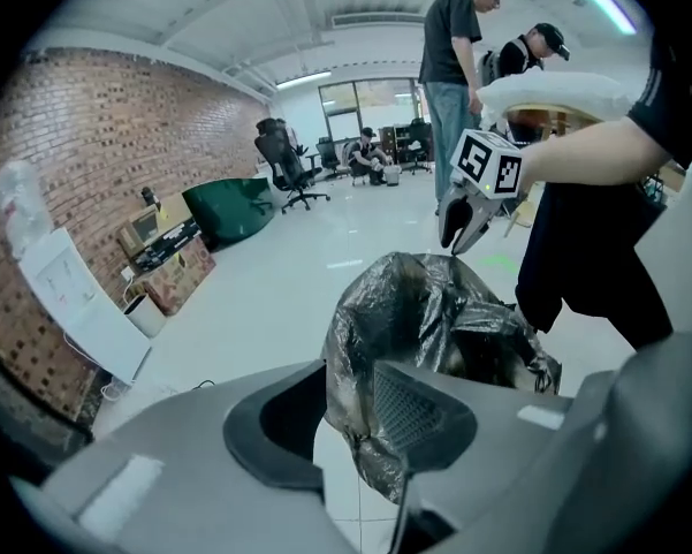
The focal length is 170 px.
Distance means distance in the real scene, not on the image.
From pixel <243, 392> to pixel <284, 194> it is 2610mm.
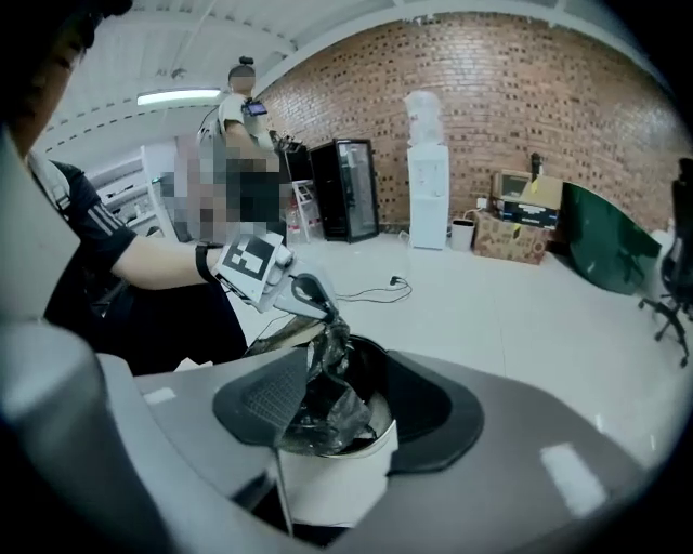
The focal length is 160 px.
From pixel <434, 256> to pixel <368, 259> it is 541mm.
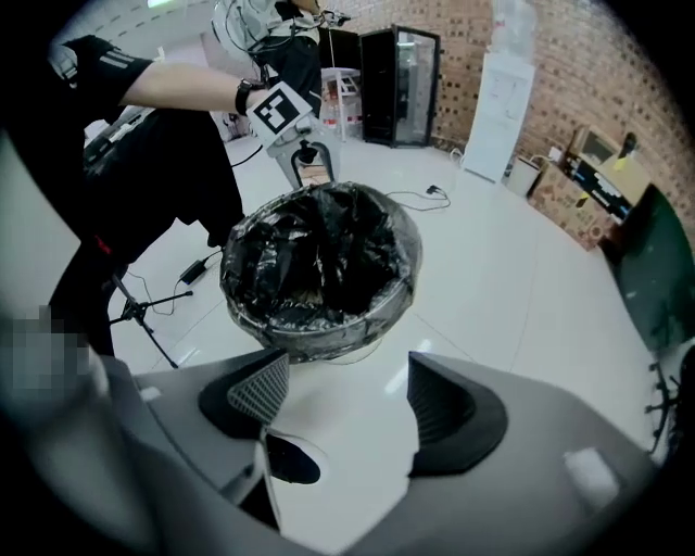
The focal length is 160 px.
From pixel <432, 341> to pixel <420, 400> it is 381mm.
